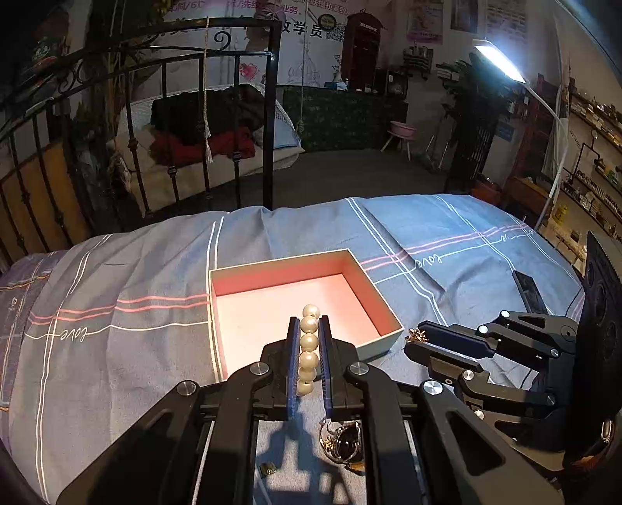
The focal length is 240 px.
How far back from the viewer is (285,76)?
1.996m

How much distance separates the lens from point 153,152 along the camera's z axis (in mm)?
1036

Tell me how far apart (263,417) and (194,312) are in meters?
0.260

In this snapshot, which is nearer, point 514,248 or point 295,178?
point 514,248

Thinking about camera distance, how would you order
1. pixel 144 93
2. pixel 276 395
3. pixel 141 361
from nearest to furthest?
pixel 276 395, pixel 141 361, pixel 144 93

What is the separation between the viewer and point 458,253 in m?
0.419

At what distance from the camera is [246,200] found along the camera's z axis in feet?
4.844

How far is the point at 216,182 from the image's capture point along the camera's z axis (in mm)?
1159

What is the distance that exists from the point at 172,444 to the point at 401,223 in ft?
1.707

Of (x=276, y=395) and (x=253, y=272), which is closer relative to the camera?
(x=276, y=395)

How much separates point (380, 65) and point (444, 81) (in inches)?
34.38

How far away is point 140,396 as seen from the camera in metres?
0.180

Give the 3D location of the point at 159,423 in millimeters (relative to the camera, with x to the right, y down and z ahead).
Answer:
(-45, 48, 48)

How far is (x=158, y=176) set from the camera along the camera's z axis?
0.987m

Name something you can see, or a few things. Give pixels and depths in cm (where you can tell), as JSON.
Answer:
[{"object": "open box", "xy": [379, 342], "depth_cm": 23.8}, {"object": "dark phone", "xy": [529, 291]}, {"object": "pearl bracelet", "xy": [309, 350]}]

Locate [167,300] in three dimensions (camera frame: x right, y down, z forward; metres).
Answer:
(-0.197, 0.053, 0.284)

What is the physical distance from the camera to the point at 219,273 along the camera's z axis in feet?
0.943

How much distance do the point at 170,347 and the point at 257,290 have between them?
0.477ft
